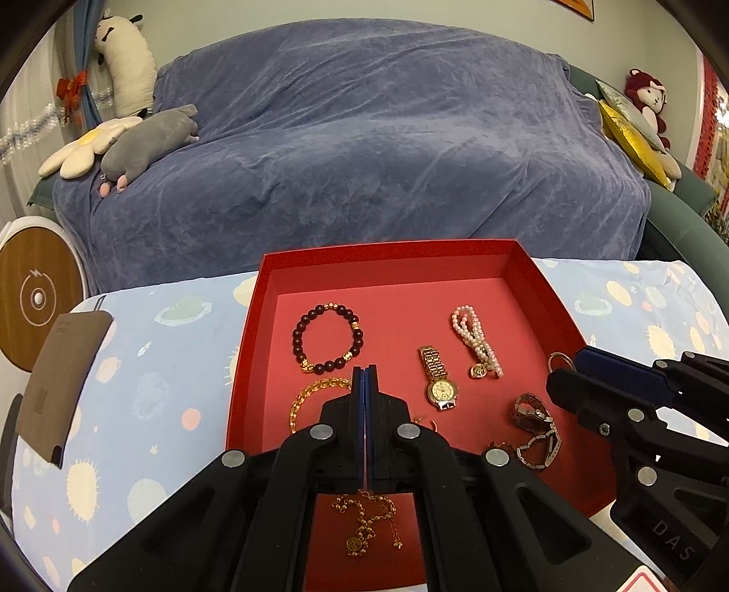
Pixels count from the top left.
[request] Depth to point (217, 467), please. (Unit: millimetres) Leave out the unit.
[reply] 58
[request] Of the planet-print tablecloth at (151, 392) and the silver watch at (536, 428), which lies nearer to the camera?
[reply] silver watch
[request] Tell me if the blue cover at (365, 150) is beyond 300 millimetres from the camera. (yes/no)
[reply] Yes.
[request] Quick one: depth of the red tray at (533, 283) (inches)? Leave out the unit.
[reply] 8.7
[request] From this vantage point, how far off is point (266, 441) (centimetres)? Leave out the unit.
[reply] 16.9
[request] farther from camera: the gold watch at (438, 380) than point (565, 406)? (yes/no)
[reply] Yes.
